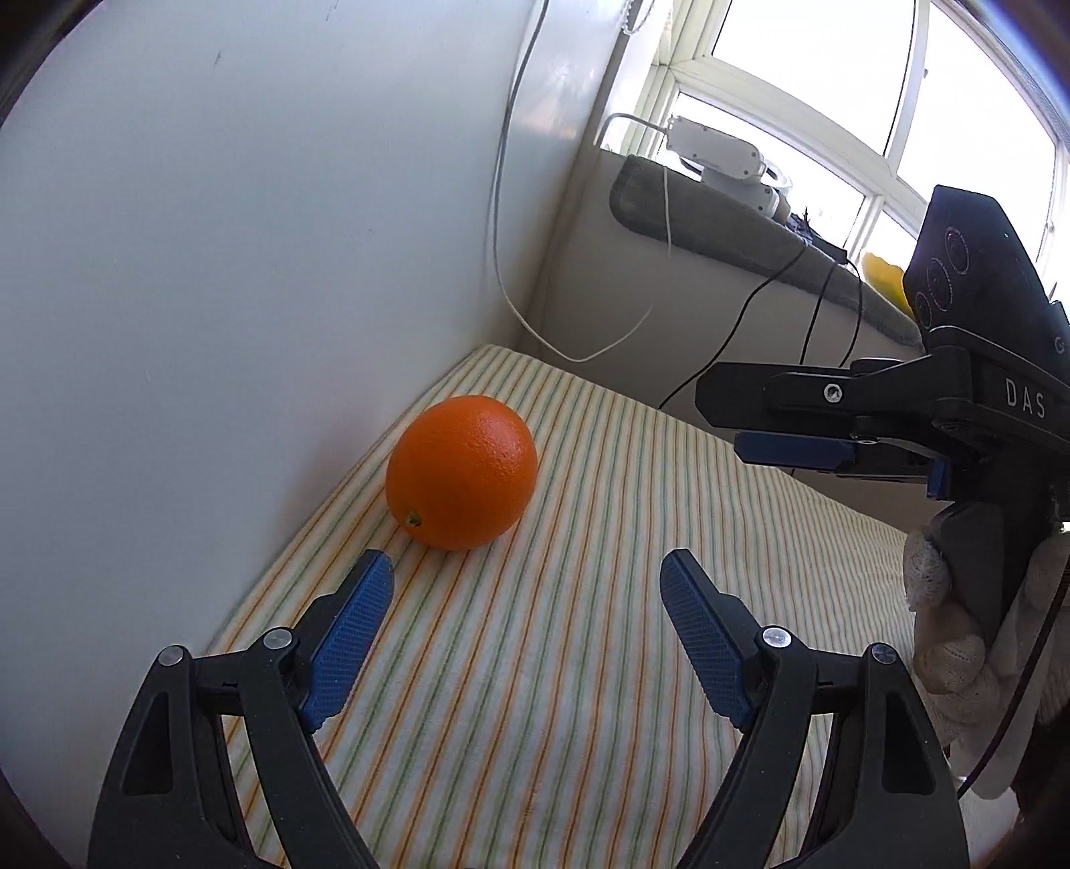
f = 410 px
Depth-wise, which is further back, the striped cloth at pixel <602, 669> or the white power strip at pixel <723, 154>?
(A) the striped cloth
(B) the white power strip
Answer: (B) the white power strip
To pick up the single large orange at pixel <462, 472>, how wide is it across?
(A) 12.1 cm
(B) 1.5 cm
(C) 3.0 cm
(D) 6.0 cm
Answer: (D) 6.0 cm
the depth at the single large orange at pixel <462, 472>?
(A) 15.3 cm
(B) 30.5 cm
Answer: (A) 15.3 cm
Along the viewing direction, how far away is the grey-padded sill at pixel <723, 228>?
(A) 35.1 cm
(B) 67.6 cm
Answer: (A) 35.1 cm
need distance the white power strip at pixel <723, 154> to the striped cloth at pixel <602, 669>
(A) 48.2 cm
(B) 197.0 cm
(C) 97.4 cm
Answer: (A) 48.2 cm
